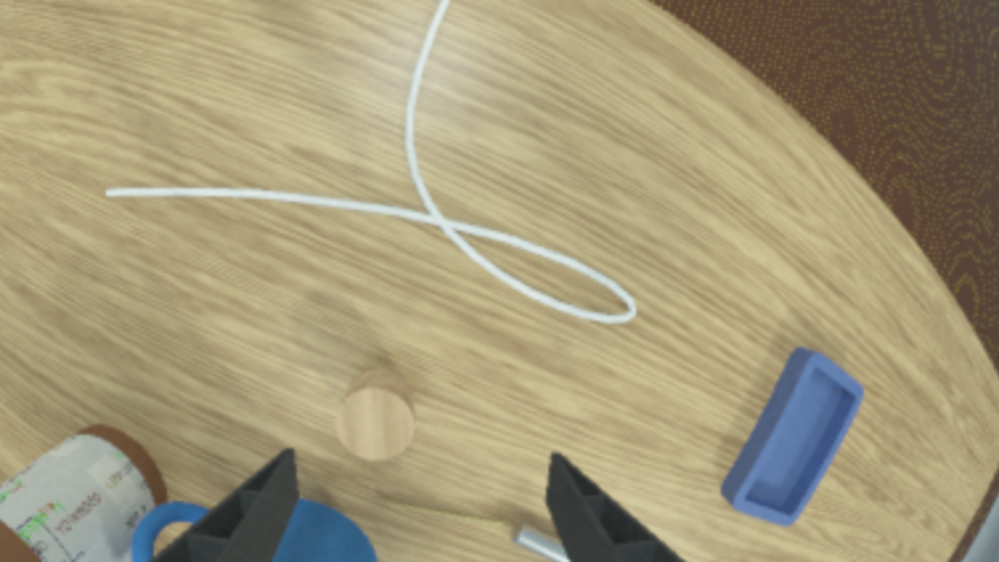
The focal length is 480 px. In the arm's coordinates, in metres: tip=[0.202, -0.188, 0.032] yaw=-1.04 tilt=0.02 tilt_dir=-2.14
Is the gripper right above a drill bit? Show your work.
Drill bit: pixel (539, 544)
Going straight down, the gripper lands at: (422, 398)
Error right in the image ≈ 0.059 m
Error up in the image ≈ -0.074 m
Image right, in the arm's axes = (cos(yaw), sin(yaw)) = (cos(-1.04), sin(-1.04)) = (0.506, -0.862)
Image up, in the arm's axes = (-sin(yaw), cos(yaw)) = (0.862, 0.506)
Move = error right × image right + error up × image up = 0.059 × (0.506, -0.862) + (-0.074) × (0.862, 0.506) = (-0.034, -0.088) m
Target = tip + move = (0.202, -0.188) + (-0.034, -0.088) = (0.168, -0.276) m
Distance to move = √((-0.034)² + (-0.088)²) = 0.094 m
Lined up (within 0.02 m)? 0.094 ≥ 0.02, so no
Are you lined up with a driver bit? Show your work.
Driver bit: pixel (443, 512)
Going straight down, the gripper lands at: (422, 398)
Error right in the image ≈ 0.012 m
Error up in the image ≈ -0.059 m
Image right, in the arm's axes = (cos(yaw), sin(yaw)) = (cos(-1.04), sin(-1.04)) = (0.506, -0.862)
Image up, in the arm's axes = (-sin(yaw), cos(yaw)) = (0.862, 0.506)
Move = error right × image right + error up × image up = 0.012 × (0.506, -0.862) + (-0.059) × (0.862, 0.506) = (-0.045, -0.040) m
Target = tip + move = (0.202, -0.188) + (-0.045, -0.040) = (0.157, -0.228) m
Distance to move = √((-0.045)² + (-0.040)²) = 0.060 m
Lined up (within 0.02 m)? 0.060 ≥ 0.02, so no
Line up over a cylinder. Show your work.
Cylinder: pixel (377, 414)
Going straight down, the gripper lands at: (422, 398)
Error right in the image ≈ -0.017 m
Error up in the image ≈ 0.002 m
Image right, in the arm's axes = (cos(yaw), sin(yaw)) = (cos(-1.04), sin(-1.04)) = (0.506, -0.862)
Image up, in the arm's axes = (-sin(yaw), cos(yaw)) = (0.862, 0.506)
Move = error right × image right + error up × image up = -0.017 × (0.506, -0.862) + 0.002 × (0.862, 0.506) = (-0.007, 0.016) m
Target = tip + move = (0.202, -0.188) + (-0.007, 0.016) = (0.195, -0.172) m
Distance to move = √((-0.007)² + 0.016²) = 0.017 m
Lined up to begin with (within 0.02 m)? 0.017 < 0.02, so yes
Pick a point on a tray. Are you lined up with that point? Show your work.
Tray: pixel (798, 441)
Going straight down, the gripper lands at: (422, 398)
Error right in the image ≈ 0.223 m
Error up in the image ≈ -0.032 m
Image right, in the arm's axes = (cos(yaw), sin(yaw)) = (cos(-1.04), sin(-1.04)) = (0.506, -0.862)
Image up, in the arm's axes = (-sin(yaw), cos(yaw)) = (0.862, 0.506)
Move = error right × image right + error up × image up = 0.223 × (0.506, -0.862) + (-0.032) × (0.862, 0.506) = (0.085, -0.208) m
Target = tip + move = (0.202, -0.188) + (0.085, -0.208) = (0.287, -0.396) m
Distance to move = √(0.085² + (-0.208)²) = 0.225 m
Lined up (within 0.02 m)? 0.225 ≥ 0.02, so no
